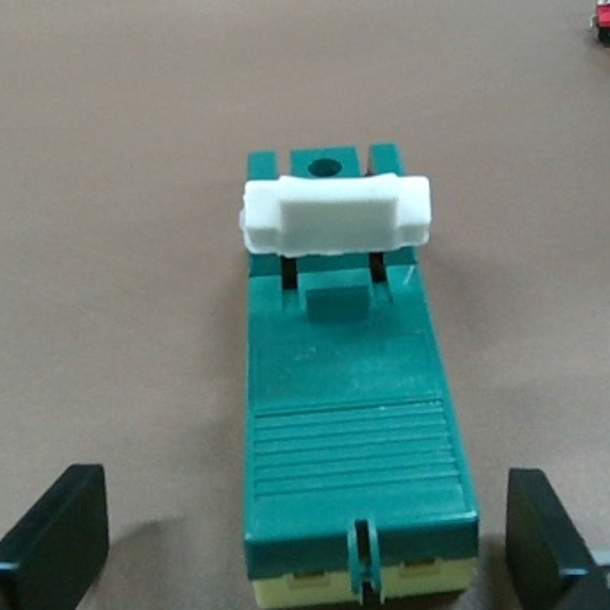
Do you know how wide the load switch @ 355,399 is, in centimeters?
Just about 4.2 centimeters.
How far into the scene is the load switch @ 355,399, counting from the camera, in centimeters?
It's 14.5 centimeters away.
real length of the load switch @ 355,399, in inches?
It's 4.3 inches long.
